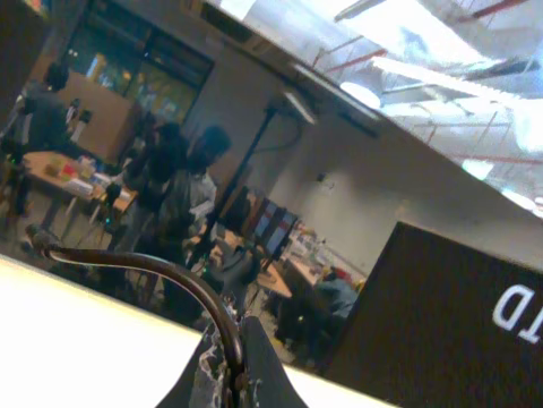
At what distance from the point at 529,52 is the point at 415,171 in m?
2.12

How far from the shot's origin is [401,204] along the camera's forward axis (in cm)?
68.8

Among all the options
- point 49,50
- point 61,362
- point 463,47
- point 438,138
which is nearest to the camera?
point 61,362

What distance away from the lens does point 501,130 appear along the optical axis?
2668mm

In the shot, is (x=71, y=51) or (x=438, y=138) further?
(x=438, y=138)

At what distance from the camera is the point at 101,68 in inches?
23.03

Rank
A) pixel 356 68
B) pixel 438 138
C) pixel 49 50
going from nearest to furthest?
pixel 49 50 → pixel 356 68 → pixel 438 138

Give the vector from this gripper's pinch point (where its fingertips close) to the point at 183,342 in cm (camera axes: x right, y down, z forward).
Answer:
(-12.4, 17.4, 44.6)

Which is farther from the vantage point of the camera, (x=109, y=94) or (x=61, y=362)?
(x=109, y=94)

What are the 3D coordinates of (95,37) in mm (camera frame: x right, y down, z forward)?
(-286, -269, 572)

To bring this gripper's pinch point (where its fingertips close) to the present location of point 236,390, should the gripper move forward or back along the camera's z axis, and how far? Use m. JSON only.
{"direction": "back", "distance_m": 0.030}

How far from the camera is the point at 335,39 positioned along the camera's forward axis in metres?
2.50

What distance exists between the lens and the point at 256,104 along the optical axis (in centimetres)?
64.3

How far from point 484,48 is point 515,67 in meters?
0.21

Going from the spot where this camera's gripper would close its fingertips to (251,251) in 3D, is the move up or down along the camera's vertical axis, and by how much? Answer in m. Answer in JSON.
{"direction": "down", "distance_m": 0.053}

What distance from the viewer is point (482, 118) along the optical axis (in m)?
2.68

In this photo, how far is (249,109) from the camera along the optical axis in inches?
25.33

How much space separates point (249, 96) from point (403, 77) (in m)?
2.29

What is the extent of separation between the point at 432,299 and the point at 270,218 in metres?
0.32

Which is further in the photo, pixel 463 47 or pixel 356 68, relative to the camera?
pixel 356 68

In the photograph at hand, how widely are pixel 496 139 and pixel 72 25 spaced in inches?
115.17

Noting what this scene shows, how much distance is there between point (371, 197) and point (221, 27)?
1.291 feet

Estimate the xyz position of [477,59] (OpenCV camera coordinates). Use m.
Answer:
(1.236, -0.868, 2.297)

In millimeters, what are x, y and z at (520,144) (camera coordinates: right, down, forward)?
(1733, -414, 2686)

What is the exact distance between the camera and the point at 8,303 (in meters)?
0.43

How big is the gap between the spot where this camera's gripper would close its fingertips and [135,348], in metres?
0.46

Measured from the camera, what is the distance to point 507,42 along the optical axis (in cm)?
221.7
